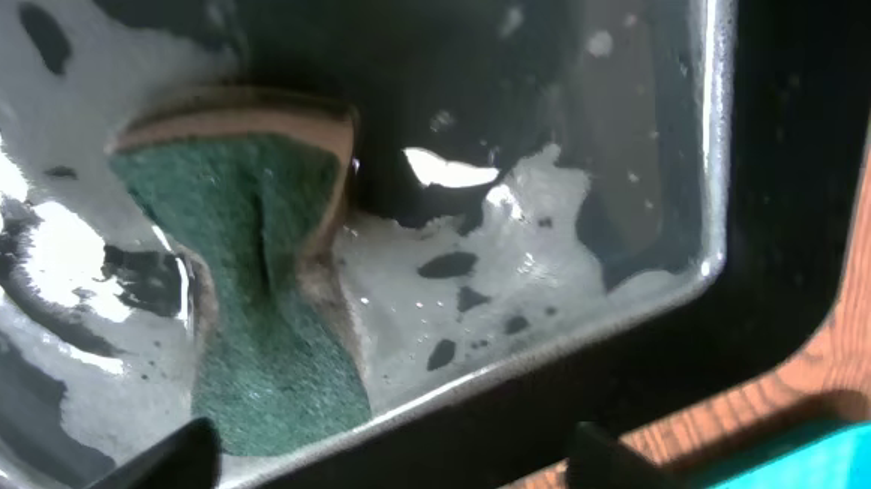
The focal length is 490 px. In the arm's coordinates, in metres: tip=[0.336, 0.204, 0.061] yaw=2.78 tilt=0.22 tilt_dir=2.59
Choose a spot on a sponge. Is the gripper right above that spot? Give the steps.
Sponge: pixel (230, 165)
Going straight down, the gripper lands at: (355, 320)
Gap right in the picture ≈ -0.025 m
Gap up in the picture ≈ 0.048 m
Picture right, in the arm's axes = (cos(yaw), sin(yaw)) = (cos(2.78), sin(2.78)) = (-0.935, 0.354)
Picture up, in the arm's axes = (-sin(yaw), cos(yaw)) = (-0.354, -0.935)
Move = gap right × picture right + gap up × picture up = -0.025 × (-0.935, 0.354) + 0.048 × (-0.354, -0.935) = (0.006, -0.054) m
Target = tip + move = (0.336, 0.204) + (0.006, -0.054) = (0.342, 0.150) m
Length of the move = √(0.006² + (-0.054)²) = 0.054 m
Lined up (within 0.02 m)? 0.054 ≥ 0.02, so no
